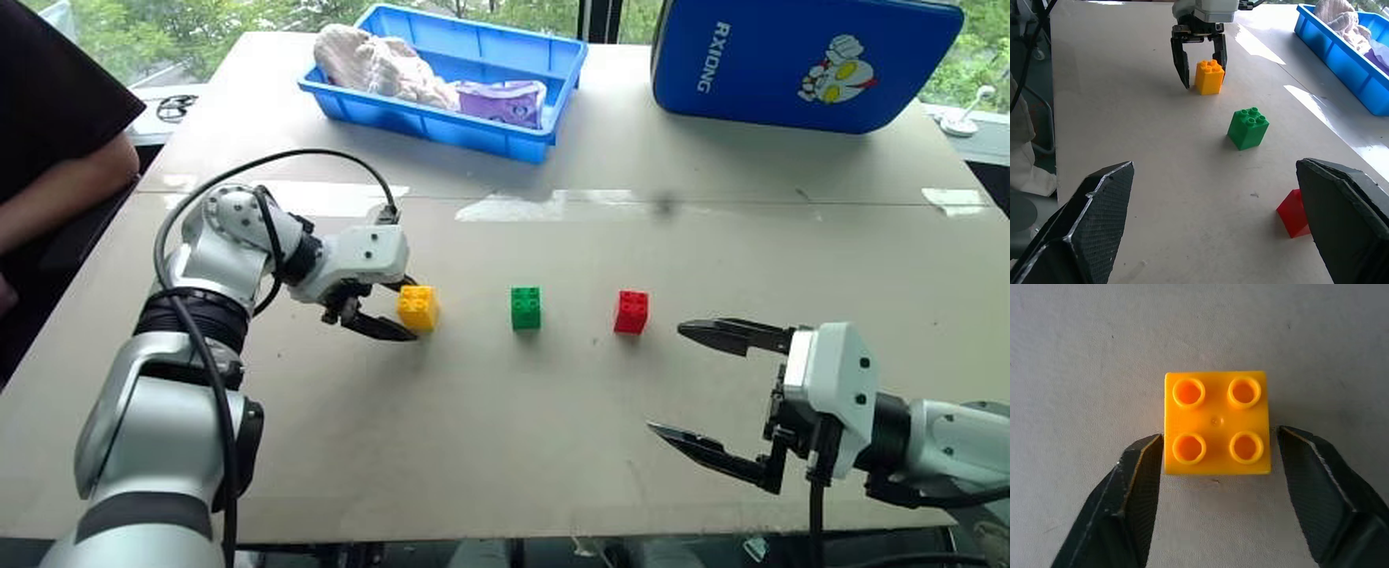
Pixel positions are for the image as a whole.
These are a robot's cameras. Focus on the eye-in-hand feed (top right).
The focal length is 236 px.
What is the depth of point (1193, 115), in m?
0.308
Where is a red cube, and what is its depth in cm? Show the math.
Position in the image: (1295, 213)
Opposite edges: (1287, 195), (1297, 236)
Size in the image = √((1297 - 1287)² + (236 - 195)²) = 42 px
Actual size ≈ 3.6 cm
Distance from the camera = focal length · actual size / size in the image = 236 · 3.6 / 42 = 20.2 cm
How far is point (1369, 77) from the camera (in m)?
0.372
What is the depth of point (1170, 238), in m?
0.194
